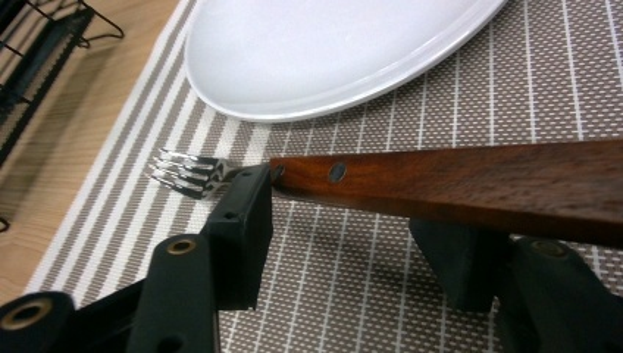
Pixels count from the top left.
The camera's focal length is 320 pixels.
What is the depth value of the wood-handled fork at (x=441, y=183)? 2.3 in
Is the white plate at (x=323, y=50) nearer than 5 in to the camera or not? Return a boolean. False
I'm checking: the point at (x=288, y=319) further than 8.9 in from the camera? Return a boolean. False
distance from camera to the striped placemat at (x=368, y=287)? 4.4 in
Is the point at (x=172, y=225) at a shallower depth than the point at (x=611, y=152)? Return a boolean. False
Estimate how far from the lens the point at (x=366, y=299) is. 4.3 in
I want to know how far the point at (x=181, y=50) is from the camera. 9.8 in
